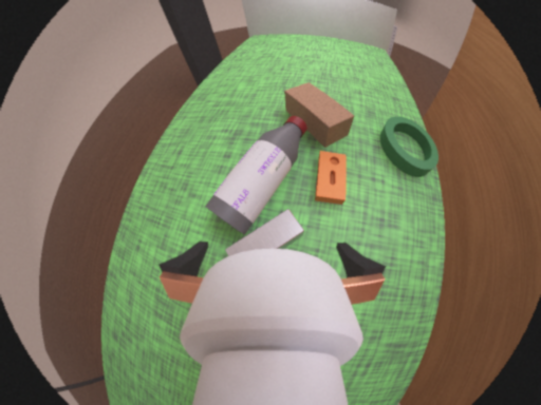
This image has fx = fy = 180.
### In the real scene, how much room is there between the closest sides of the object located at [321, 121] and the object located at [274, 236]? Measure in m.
0.113

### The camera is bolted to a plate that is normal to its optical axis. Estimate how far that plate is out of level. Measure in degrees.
22

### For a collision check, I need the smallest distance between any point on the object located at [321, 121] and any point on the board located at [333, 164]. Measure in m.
0.018

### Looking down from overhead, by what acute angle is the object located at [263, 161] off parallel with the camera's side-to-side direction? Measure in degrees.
57

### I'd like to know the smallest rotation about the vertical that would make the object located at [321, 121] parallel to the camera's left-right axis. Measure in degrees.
59

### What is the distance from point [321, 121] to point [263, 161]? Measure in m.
0.098

